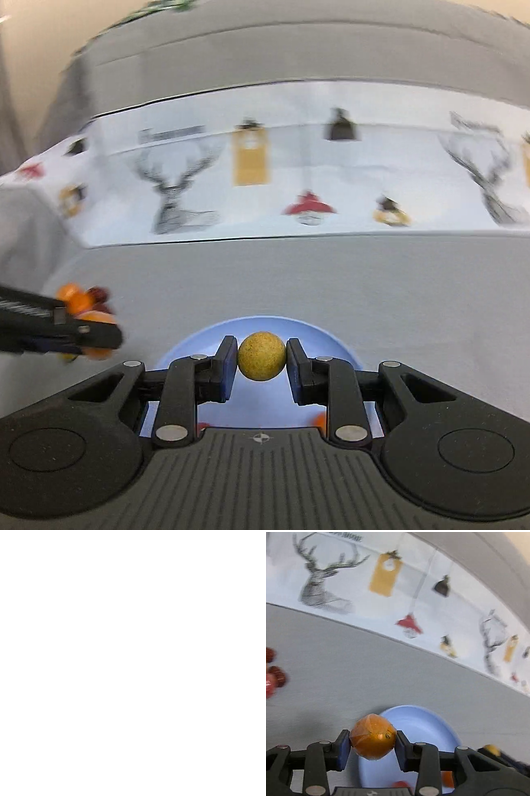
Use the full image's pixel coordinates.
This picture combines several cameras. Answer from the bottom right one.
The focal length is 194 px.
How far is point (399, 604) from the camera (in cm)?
46.7
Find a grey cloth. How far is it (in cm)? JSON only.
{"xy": [332, 680], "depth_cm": 29.7}
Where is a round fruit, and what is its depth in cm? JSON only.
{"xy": [373, 737], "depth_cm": 13.3}
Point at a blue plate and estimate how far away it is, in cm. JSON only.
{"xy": [433, 722], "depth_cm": 32.3}
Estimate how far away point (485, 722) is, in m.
0.437
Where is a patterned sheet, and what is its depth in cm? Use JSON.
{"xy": [387, 582], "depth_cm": 43.9}
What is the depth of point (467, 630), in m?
0.567
